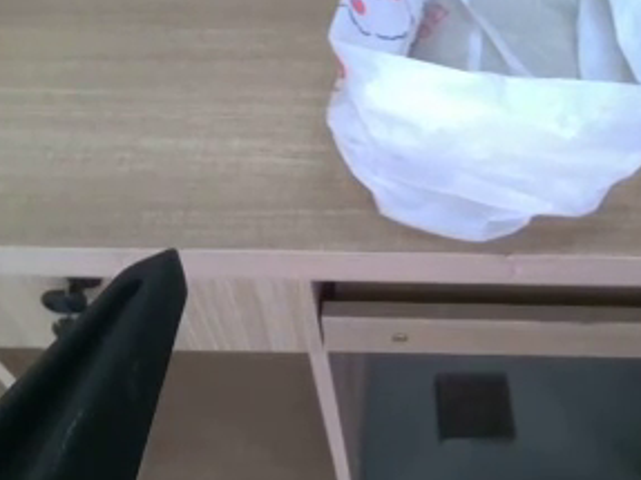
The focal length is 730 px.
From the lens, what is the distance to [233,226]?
439 millimetres

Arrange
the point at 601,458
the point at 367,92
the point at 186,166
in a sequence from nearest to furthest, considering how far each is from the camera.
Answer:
the point at 367,92, the point at 186,166, the point at 601,458

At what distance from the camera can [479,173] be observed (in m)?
0.393

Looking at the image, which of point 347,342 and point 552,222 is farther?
point 347,342

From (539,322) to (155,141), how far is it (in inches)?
10.97

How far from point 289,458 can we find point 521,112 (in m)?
0.714

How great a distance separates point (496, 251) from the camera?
41.5 cm

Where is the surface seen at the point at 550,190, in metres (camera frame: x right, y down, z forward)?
(0.126, -0.026, 0.399)

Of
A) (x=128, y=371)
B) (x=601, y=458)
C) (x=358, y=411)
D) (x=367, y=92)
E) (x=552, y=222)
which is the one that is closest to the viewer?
(x=128, y=371)

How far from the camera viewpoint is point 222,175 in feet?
1.524

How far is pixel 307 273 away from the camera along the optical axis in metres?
0.435

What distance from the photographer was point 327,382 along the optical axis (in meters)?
0.629

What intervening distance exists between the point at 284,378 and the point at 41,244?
648mm

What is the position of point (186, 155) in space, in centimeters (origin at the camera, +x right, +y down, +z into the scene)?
(-8.1, -5.1, 47.7)

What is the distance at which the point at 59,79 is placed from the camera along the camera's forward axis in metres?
0.529

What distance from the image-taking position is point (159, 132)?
1.609 ft

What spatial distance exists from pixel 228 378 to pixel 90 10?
0.603 meters

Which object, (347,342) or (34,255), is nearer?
(34,255)

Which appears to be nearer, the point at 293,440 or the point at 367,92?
the point at 367,92

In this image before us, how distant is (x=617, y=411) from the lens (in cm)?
108.6

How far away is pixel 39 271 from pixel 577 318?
0.343 metres

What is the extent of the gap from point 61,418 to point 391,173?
32.6cm

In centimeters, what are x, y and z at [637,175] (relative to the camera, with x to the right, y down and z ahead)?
(19.5, -4.0, 44.5)
